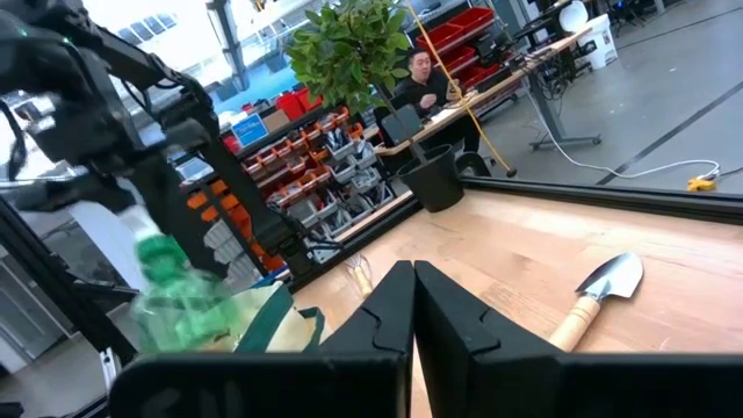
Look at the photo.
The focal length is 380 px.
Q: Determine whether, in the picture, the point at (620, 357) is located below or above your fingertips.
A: below
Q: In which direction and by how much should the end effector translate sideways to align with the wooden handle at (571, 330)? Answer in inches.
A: right 5.8in
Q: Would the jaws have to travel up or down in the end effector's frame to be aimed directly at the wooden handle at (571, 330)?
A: down
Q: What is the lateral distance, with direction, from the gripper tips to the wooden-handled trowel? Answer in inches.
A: right 8.0in
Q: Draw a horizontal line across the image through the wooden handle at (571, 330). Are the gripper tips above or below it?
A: above
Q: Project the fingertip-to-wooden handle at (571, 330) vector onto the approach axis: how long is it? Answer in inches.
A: approximately 6.0in
